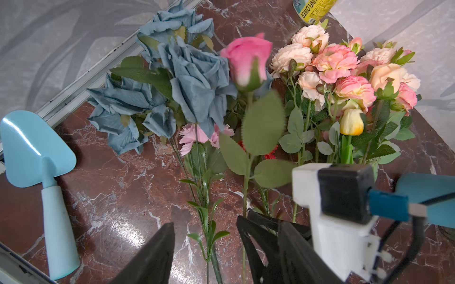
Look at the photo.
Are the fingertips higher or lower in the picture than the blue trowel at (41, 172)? lower
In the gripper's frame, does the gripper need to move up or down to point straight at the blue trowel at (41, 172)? down
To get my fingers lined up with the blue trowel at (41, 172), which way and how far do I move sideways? left 24.4 centimeters
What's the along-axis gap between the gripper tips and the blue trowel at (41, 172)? approx. 10.7 centimeters
